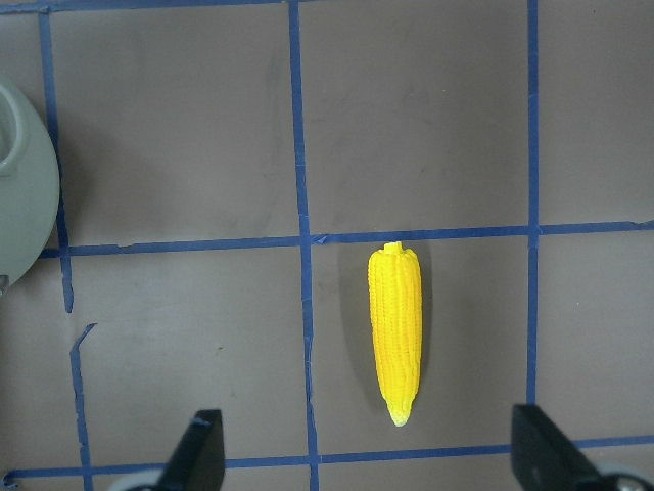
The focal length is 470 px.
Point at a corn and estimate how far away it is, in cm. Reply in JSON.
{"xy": [393, 268], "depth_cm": 44.8}
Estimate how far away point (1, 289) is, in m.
0.398
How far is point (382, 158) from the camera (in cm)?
47.7
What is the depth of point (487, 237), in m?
0.489
